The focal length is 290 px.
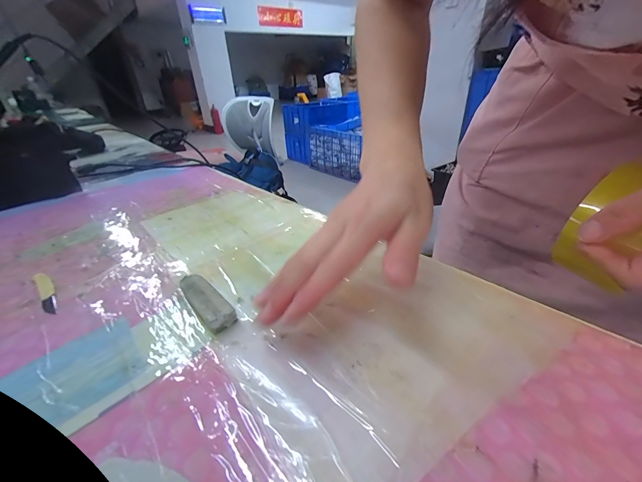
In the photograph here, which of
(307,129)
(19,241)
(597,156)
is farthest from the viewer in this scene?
(307,129)

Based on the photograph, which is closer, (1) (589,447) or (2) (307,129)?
(1) (589,447)

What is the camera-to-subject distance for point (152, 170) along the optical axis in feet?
1.873

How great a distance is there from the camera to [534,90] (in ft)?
1.062

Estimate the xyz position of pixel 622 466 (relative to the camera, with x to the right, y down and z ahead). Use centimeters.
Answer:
(13.2, 9.8, 12.5)

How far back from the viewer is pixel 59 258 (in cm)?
30.5

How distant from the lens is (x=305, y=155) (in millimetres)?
2554

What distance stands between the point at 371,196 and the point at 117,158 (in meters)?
0.692

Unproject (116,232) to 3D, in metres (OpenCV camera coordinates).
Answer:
(-0.248, -0.010, 0.349)

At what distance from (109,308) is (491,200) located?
45.1 centimetres

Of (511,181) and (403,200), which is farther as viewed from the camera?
(511,181)

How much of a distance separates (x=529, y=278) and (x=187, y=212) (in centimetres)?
47.3

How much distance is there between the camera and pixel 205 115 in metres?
2.560

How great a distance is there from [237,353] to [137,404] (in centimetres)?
6.0

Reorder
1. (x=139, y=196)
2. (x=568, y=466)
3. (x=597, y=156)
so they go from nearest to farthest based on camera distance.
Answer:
1. (x=568, y=466)
2. (x=597, y=156)
3. (x=139, y=196)

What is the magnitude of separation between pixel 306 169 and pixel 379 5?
2468mm

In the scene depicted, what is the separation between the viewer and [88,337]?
0.210 m

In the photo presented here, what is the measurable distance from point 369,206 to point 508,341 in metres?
0.126

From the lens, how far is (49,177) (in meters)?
0.500

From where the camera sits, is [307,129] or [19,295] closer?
[19,295]

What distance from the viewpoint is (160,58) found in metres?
1.854

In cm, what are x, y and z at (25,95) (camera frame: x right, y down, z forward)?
(-87.0, -42.9, 84.4)

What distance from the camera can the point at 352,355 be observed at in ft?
0.603
